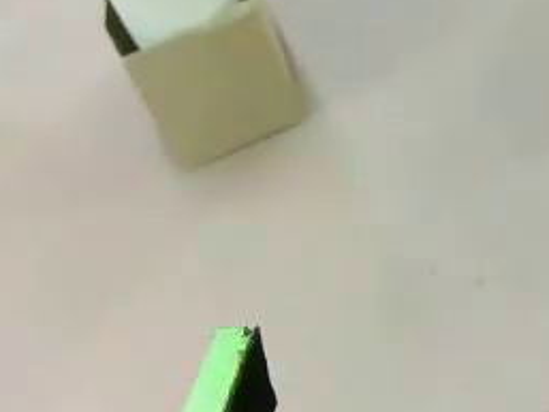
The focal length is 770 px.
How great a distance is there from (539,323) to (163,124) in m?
0.246

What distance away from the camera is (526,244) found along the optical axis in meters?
0.360

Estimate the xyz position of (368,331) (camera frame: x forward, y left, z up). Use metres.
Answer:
(0.362, -0.043, -0.059)

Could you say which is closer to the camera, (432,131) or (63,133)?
(432,131)

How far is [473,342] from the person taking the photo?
0.337m

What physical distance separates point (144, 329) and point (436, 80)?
0.225 meters

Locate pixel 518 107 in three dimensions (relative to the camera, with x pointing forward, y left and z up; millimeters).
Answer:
(421, -136, 55)

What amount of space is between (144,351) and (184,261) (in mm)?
59

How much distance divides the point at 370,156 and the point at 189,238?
0.372 ft

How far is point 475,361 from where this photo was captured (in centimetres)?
33.0

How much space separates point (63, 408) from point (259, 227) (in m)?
0.147

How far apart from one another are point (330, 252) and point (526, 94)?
14.7 centimetres

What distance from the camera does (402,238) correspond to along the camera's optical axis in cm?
39.0

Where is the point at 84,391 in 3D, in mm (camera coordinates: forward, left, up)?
(400, 103, -98)

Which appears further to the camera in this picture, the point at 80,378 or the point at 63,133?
the point at 63,133

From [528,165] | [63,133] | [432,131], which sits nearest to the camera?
[528,165]

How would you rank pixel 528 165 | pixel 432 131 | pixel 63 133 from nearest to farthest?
1. pixel 528 165
2. pixel 432 131
3. pixel 63 133

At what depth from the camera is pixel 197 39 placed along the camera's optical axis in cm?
43.1

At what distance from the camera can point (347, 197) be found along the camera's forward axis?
1.389 feet

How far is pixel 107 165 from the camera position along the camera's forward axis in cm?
51.9

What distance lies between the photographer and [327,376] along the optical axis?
0.354 metres

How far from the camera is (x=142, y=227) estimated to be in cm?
46.6

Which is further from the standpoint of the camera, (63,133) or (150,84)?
(63,133)
